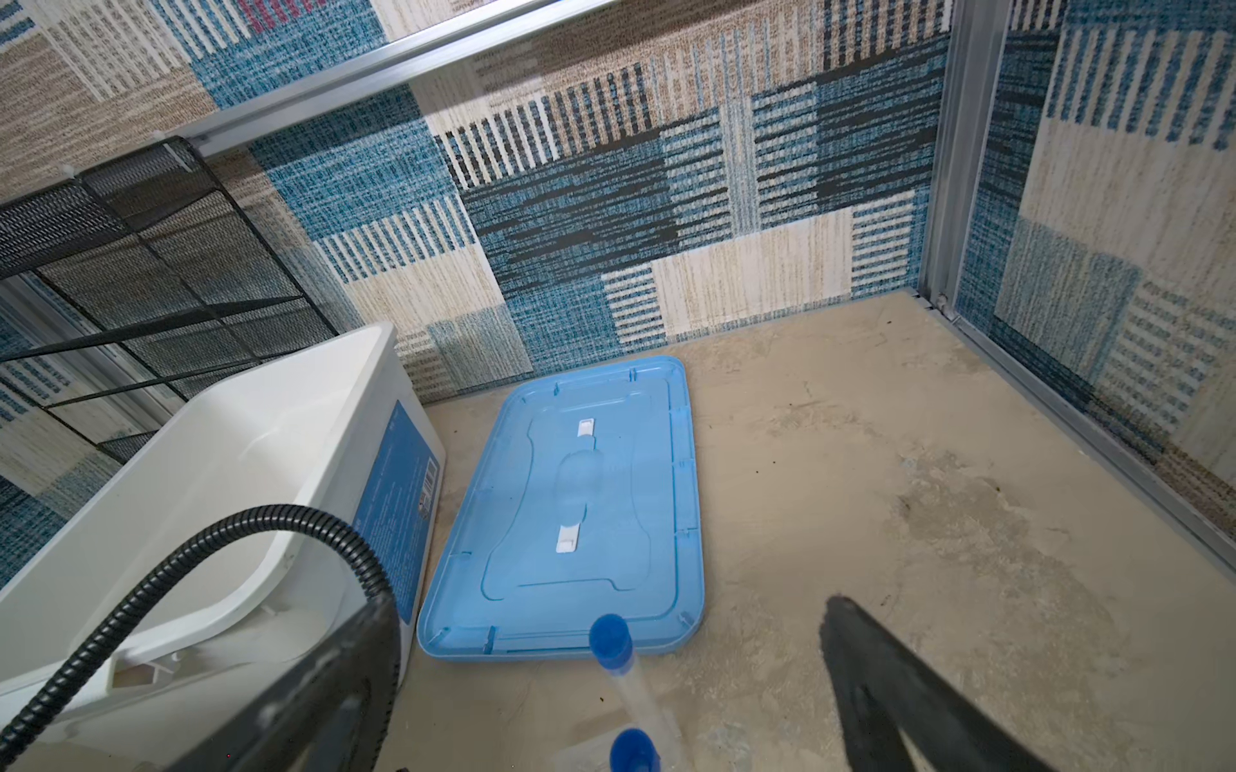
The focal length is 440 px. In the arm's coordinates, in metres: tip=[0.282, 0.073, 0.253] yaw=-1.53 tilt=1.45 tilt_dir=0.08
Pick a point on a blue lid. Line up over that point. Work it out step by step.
Blue lid: pixel (589, 501)
Where the gripper would land: below the image
Gap right in the image ~ -0.084 m
Gap up in the image ~ 0.245 m
Image right, in the arm's axes = (cos(yaw), sin(yaw)) = (cos(-1.53), sin(-1.53)) = (0.041, -0.999)
Image up, in the arm's axes = (-sin(yaw), cos(yaw)) = (0.999, 0.041)
Move = gap right * image right + gap up * image up = -0.084 * (0.041, -0.999) + 0.245 * (0.999, 0.041) = (0.241, 0.094) m
New position = tip + move = (0.282, 0.073) + (0.241, 0.094) = (0.523, 0.167) m
Distance to move = sqrt(0.241**2 + 0.094**2) = 0.259 m
Lined up already (within 0.02 m)? 0.259 >= 0.02, so no
